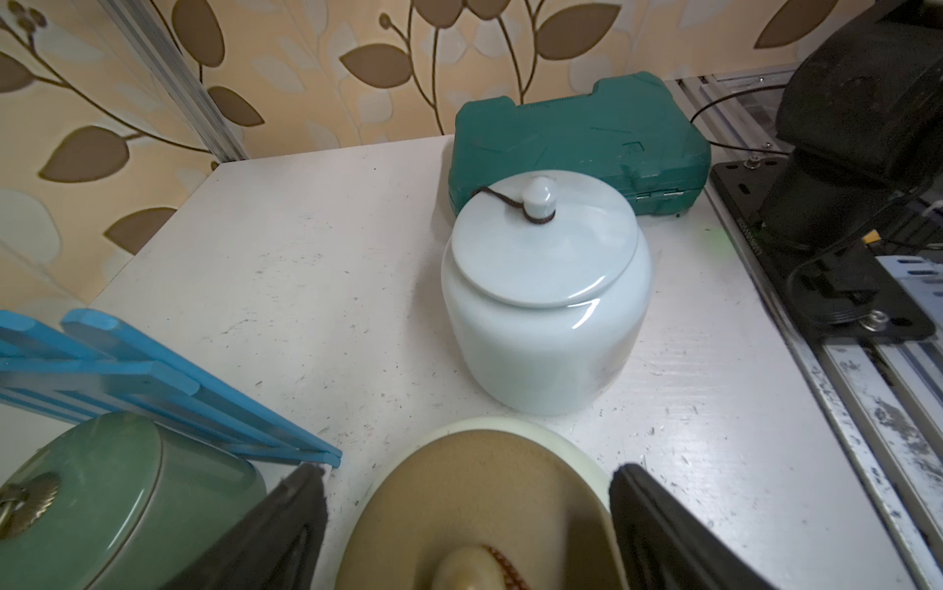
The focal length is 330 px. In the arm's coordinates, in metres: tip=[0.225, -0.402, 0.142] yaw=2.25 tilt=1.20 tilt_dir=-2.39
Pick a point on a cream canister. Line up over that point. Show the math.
Cream canister: at (474, 516)
Spot straight below the gripper: (481, 495)
Gap right in the image ≈ -0.002 m
Gap up in the image ≈ -0.005 m
Image right, in the arm's axes = (cos(yaw), sin(yaw)) = (cos(2.25), sin(2.25)) = (-0.628, 0.778)
Image up, in the arm's axes = (-sin(yaw), cos(yaw)) = (-0.778, -0.628)
Move = gap right · image right + gap up · image up = -0.002 · (-0.628, 0.778) + (-0.005) · (-0.778, -0.628) = (0.005, 0.002) m
Goal = tip + move = (0.225, -0.402) + (0.005, 0.002) = (0.230, -0.400) m
Distance to move = √(0.005² + 0.002²) = 0.005 m
Lined up before the move (within 0.02 m)? 0.005 < 0.02, so yes
